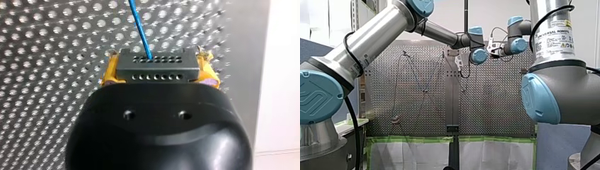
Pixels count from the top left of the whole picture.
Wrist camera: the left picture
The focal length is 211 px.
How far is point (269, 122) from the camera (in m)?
0.952
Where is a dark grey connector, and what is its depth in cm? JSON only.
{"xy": [155, 73], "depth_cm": 12.1}
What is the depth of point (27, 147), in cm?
38.2
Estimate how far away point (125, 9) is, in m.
0.271
